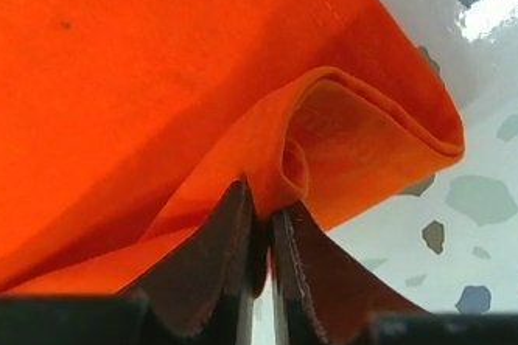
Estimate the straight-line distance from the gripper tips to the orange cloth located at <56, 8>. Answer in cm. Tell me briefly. Approximately 10.4cm.
